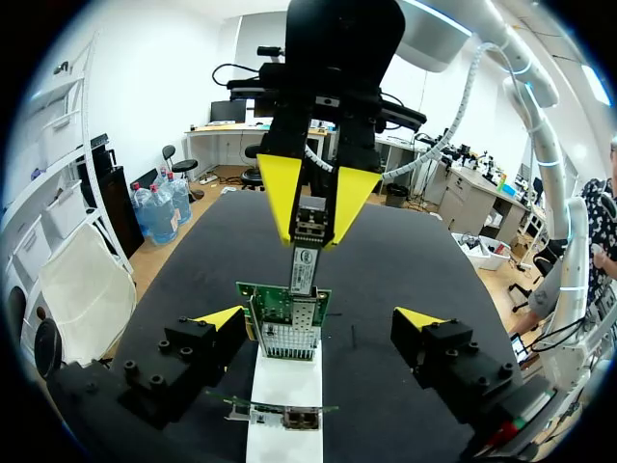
spatial distance the small silver optical module at x=304, y=258 to the green network card at x=281, y=307 - 5.6cm
distance the surface at x=267, y=158 to the surface at x=325, y=325 - 23.1cm
farther target (the green network card at x=281, y=307, the small silver optical module at x=304, y=258) - the green network card
